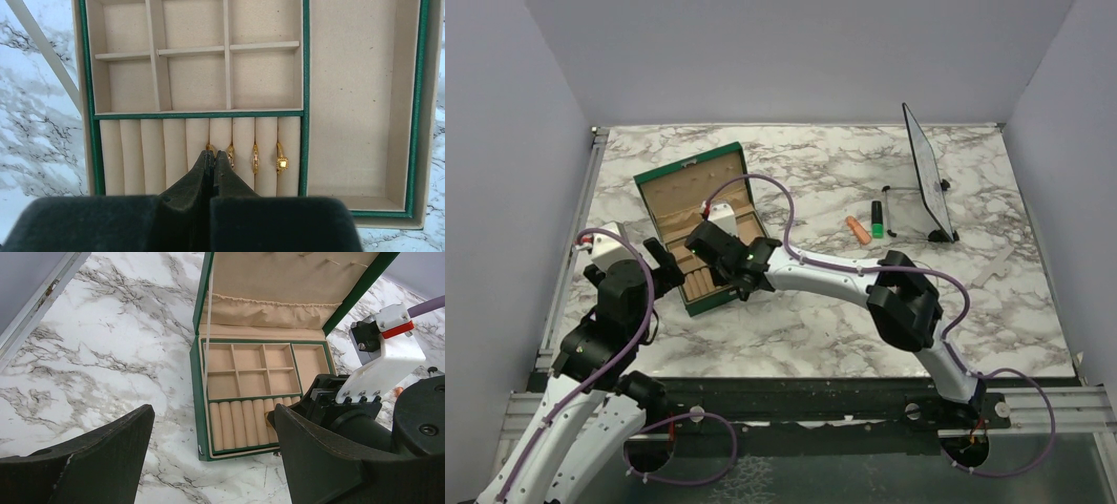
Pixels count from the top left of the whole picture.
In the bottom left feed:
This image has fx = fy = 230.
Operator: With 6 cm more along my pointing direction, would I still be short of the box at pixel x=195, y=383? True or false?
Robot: True.
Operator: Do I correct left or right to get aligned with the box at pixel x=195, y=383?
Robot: Left.
